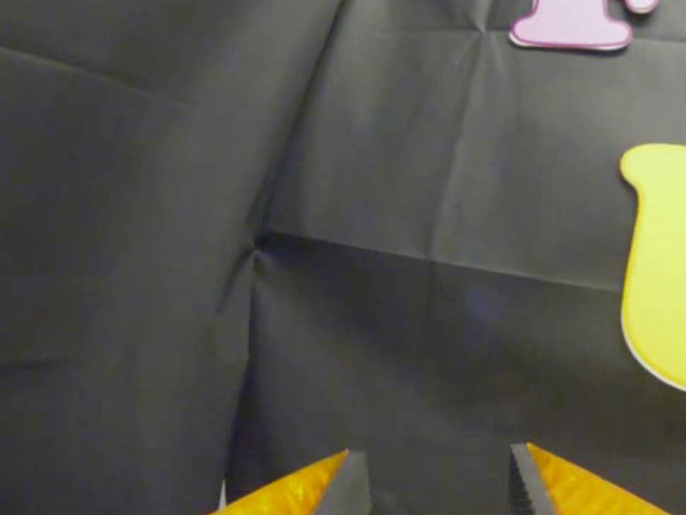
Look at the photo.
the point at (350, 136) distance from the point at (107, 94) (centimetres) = 27.7
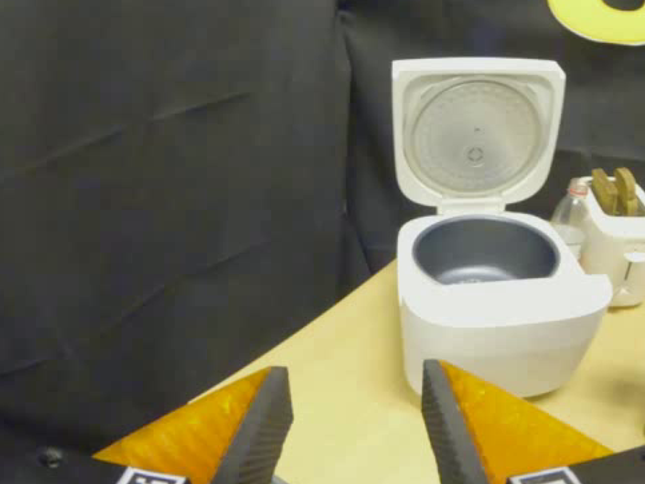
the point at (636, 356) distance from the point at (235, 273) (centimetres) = 88.2
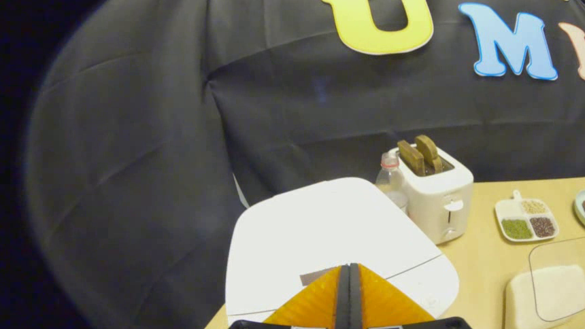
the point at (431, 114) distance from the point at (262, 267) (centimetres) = 66.2
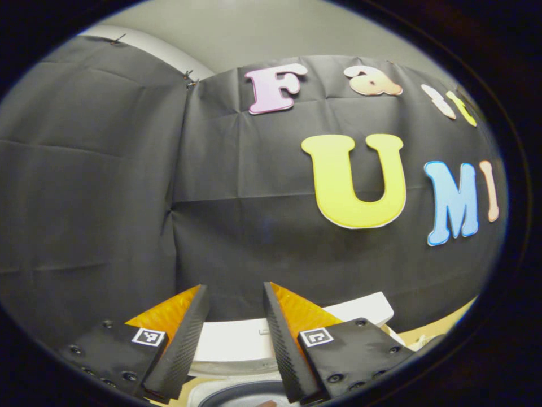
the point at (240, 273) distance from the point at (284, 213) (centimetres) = 19.4
